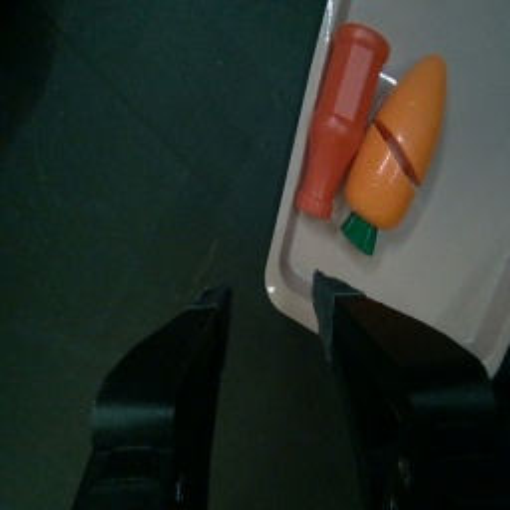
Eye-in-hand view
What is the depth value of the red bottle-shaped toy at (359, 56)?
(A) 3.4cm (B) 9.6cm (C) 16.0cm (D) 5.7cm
C
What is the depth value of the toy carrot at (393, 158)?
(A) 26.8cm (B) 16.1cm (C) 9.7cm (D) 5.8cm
B
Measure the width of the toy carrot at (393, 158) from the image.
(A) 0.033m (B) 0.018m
A
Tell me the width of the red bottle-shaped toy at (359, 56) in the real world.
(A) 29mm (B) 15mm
A
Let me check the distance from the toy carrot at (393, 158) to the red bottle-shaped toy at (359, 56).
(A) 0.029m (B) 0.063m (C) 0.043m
C
